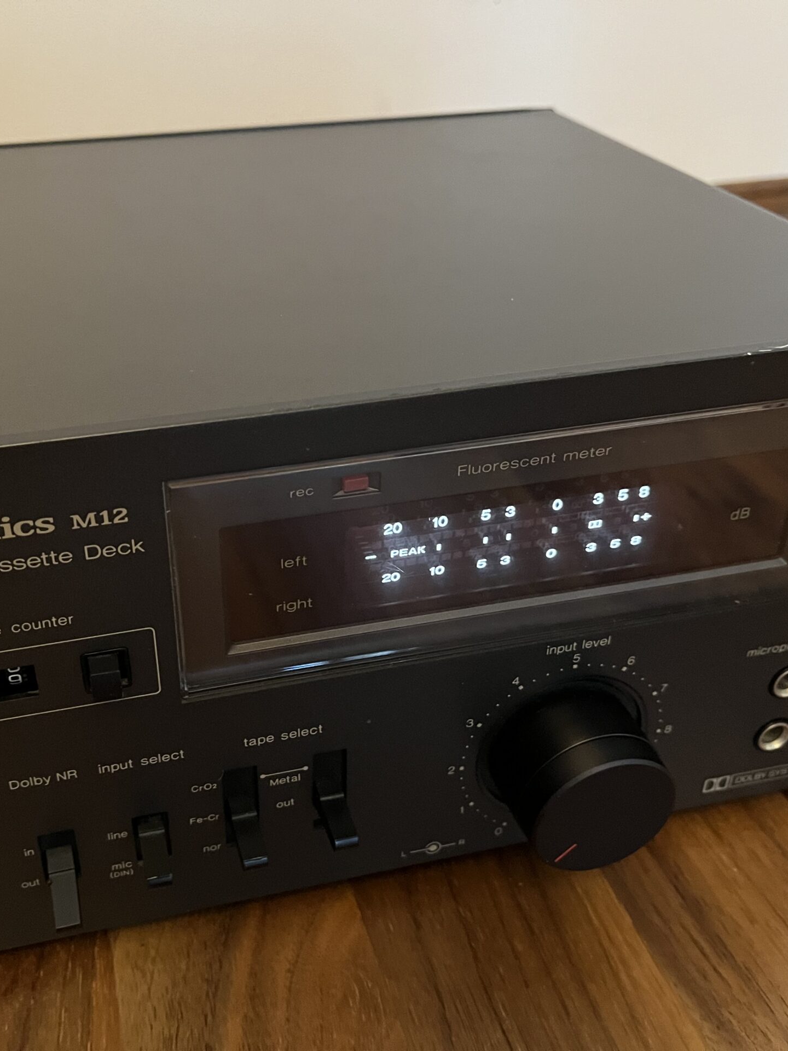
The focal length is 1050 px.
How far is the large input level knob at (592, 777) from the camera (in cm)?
20.9
